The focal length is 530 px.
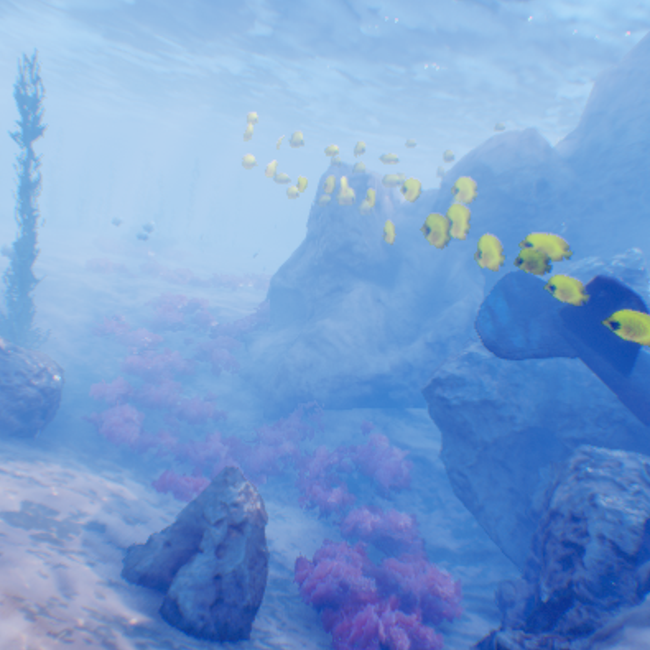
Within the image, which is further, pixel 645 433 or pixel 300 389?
pixel 300 389

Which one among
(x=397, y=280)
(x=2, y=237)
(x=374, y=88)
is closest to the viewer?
(x=397, y=280)

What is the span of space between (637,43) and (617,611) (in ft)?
64.4

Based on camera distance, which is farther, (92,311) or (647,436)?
(92,311)

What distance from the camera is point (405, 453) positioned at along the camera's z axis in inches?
575

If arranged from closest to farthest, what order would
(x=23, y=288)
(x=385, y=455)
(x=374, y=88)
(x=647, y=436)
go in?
(x=647, y=436)
(x=385, y=455)
(x=23, y=288)
(x=374, y=88)

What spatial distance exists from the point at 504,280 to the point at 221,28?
2182cm

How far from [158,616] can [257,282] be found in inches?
993

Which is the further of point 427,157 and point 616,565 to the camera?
point 427,157

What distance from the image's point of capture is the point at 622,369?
381 inches

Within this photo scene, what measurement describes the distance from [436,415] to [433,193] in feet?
35.5

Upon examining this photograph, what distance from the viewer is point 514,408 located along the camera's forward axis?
11.9 m

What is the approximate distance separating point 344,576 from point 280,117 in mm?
44496

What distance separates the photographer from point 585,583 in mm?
6865

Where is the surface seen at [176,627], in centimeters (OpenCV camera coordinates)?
(-181, 369, 627)

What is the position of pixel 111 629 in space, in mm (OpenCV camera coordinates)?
(-2236, 3180, 5358)

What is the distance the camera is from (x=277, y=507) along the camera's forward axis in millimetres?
12465

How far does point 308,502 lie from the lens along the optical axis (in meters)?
12.5

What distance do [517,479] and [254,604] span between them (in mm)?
7056

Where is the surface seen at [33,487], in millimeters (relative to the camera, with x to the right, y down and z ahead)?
(-4956, 2776, 8738)

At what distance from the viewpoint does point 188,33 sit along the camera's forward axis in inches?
1076

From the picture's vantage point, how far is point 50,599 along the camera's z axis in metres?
5.44

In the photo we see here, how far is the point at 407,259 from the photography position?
1925 cm
